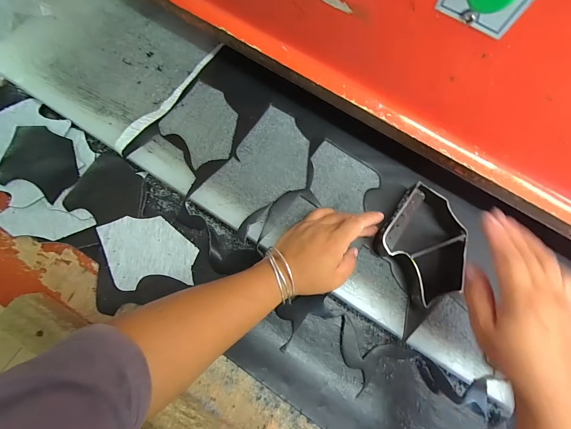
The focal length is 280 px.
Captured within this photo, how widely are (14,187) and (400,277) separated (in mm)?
532

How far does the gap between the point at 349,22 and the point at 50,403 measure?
0.399 m

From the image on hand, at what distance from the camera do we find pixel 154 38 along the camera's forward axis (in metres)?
0.444

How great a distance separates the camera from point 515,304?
241mm

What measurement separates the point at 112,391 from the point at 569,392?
0.342 m

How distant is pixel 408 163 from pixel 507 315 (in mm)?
229

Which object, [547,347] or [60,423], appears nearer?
[60,423]

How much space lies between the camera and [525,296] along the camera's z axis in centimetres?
23.8

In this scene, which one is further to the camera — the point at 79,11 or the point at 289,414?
the point at 79,11

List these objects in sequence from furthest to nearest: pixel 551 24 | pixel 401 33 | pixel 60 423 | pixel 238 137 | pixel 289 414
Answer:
pixel 238 137
pixel 289 414
pixel 401 33
pixel 551 24
pixel 60 423

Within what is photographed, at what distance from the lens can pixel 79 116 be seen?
0.411 metres

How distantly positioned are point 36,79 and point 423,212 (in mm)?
595

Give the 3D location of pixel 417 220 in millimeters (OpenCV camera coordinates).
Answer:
(179, 8, 380)

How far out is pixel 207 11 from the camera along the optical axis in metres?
0.375

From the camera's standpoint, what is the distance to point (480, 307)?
10.39 inches

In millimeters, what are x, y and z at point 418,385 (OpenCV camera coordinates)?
(174, 223, 373)

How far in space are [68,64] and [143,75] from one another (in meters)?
0.111

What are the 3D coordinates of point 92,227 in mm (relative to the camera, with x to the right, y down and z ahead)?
(-262, 18, 380)

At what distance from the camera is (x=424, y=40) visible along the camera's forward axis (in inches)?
10.49

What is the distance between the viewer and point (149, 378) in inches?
8.59

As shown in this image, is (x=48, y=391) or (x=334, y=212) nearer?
(x=48, y=391)

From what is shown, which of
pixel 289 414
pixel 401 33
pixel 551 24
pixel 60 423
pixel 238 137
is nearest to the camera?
pixel 60 423

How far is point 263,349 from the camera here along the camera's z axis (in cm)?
36.4
